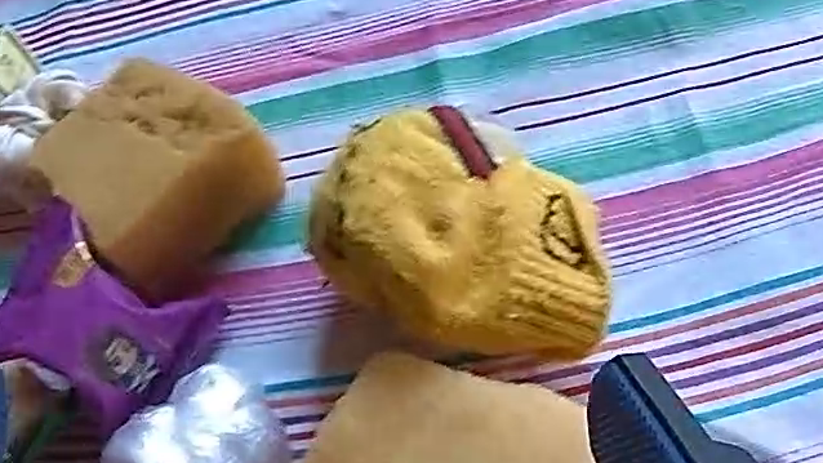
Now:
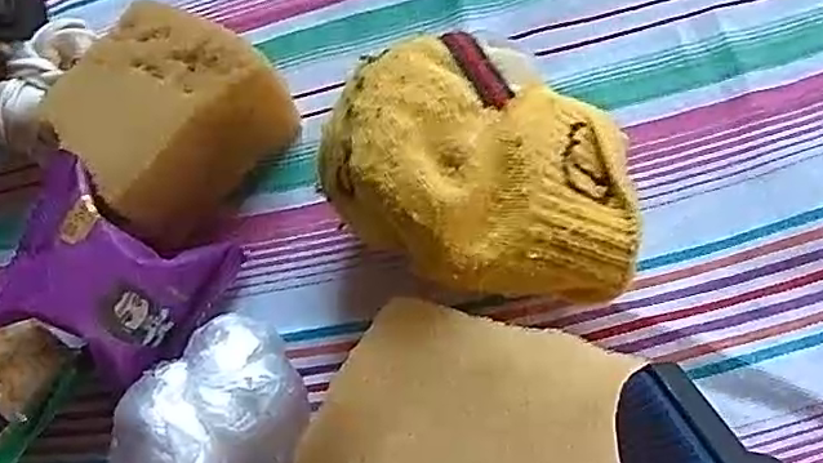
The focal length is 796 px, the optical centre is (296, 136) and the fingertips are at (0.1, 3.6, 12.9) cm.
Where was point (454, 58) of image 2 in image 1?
[443, 130]
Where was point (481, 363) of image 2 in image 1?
[461, 414]
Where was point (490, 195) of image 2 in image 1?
[473, 258]
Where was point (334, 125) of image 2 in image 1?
[326, 188]
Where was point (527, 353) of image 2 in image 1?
[504, 406]
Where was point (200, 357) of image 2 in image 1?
[187, 403]
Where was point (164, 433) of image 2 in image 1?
out of view
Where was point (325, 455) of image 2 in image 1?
out of view
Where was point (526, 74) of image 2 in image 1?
[508, 147]
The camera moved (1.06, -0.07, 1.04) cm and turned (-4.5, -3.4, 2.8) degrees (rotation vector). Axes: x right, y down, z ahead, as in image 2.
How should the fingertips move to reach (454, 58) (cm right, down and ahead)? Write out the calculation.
In image 1: (443, 130)
Lens distortion: small
With the camera's turn undone = (443, 130) rotated by (4.5, 3.4, -2.8) degrees = (491, 58)
Shift in x = 491 − 454 = 37 px
Pixels from centre = 491 − 296 = 195 px
Depth = (focal length × move right − pixels from centre × move ahead) ÷ shift = (796 × 1.06 − 195 × 1.04) ÷ 37 = (843.76 − 202.8) ÷ 37 = 640.96 ÷ 37 = 17.3 cm
Right of the camera = (x − centre x) × depth ÷ focal length = (454 − 296) × 17.3 ÷ 796 = 3.4 cm
Down from the camera = (y − centre y) × depth ÷ focal length = (58 − 136) × 17.3 ÷ 796 = -1.7 cm
Offset = (right, down, depth) − fingertips = (3.4, -1.7, 17.3) − (0.1, 3.6, 12.9) = (3.3, -5.3, 4.4) cm
Between the fingers? no
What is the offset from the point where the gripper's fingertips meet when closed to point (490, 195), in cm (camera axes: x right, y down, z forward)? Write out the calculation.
In image 1: (473, 258)
Lens distortion: small
With the camera's turn undone = (473, 258) rotated by (4.5, 3.4, -2.8) degrees = (526, 186)
Shift in x = 526 − 490 = 36 px
Pixels from centre = 526 − 296 = 230 px
Depth = (focal length × move right − pixels from centre × move ahead) ÷ shift = (796 × 1.06 − 230 × 1.04) ÷ 36 = (843.76 − 239.2) ÷ 36 = 604.56 ÷ 36 = 16.8 cm
Right of the camera = (x − centre x) × depth ÷ focal length = (490 − 296) × 16.8 ÷ 796 = 4.1 cm
Down from the camera = (y − centre y) × depth ÷ focal length = (195 − 136) × 16.8 ÷ 796 = 1.2 cm
Offset = (right, down, depth) − fingertips = (4.1, 1.2, 16.8) − (0.1, 3.6, 12.9) = (4.0, -2.4, 3.9) cm
Between the fingers? no
